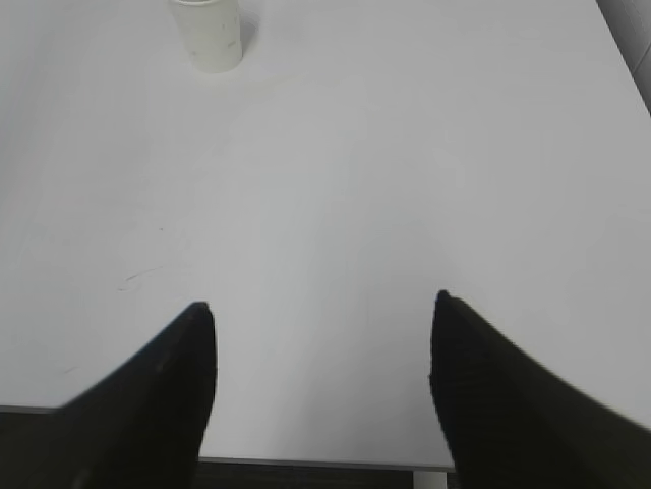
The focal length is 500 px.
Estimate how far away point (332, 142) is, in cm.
45.6
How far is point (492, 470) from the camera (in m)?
0.09
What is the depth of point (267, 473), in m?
0.30
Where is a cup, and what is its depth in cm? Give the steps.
Pixel: (209, 22)
Endpoints: (181, 36), (239, 36)
Span in the image = 239 - 181 = 58 px
Actual span ≈ 5.5 cm
Distance from the camera = focal length * actual span / span in the image = 500 * 5.5 / 58 = 47.4 cm
